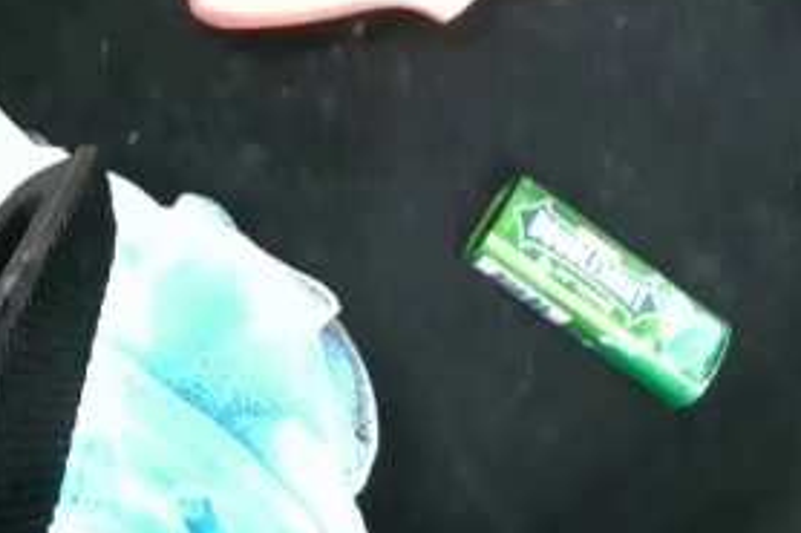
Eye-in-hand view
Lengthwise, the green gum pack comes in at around 3.3 inches.
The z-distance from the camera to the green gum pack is 10.7 inches.
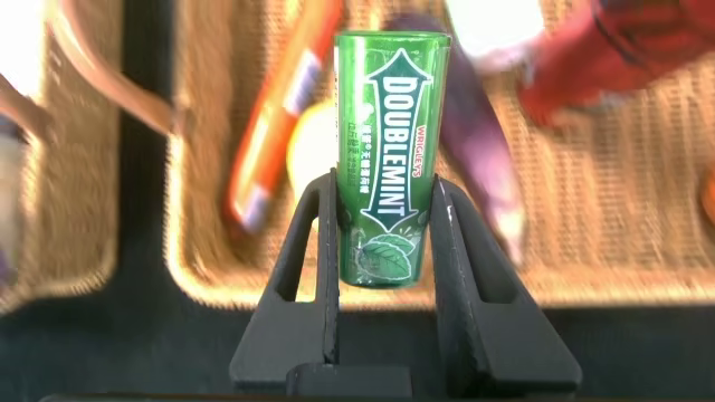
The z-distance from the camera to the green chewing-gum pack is 4.0 inches.
